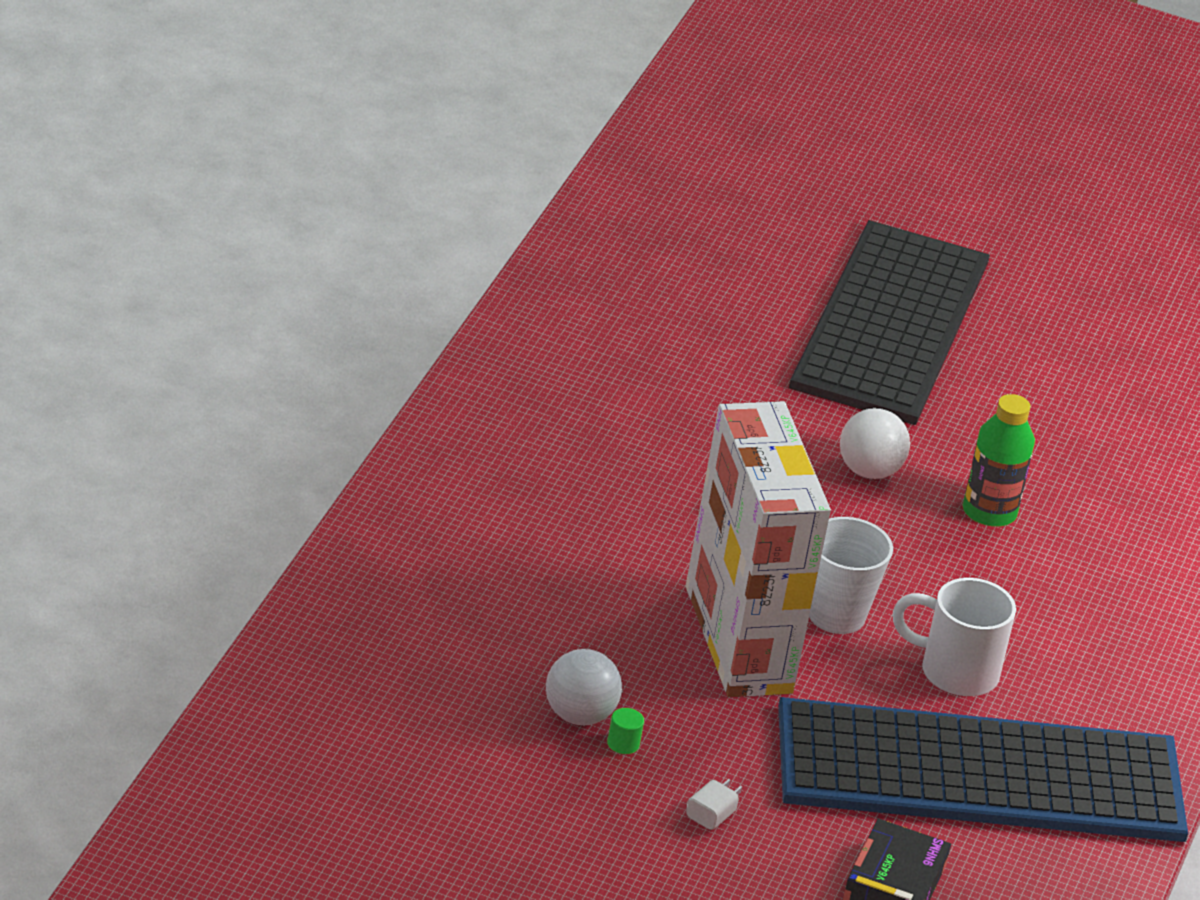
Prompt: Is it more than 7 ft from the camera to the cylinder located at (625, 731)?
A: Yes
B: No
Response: A

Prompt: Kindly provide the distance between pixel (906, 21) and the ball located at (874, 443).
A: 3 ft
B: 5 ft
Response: A

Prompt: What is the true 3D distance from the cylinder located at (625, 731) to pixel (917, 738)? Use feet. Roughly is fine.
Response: 1 ft

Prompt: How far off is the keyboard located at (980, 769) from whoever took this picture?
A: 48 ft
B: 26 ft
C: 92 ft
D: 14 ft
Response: D

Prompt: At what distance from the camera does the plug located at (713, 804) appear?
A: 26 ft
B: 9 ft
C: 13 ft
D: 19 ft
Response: C

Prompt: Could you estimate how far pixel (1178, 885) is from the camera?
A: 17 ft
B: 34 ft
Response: A

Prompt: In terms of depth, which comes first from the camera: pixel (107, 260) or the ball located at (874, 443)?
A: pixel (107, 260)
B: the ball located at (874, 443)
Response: B

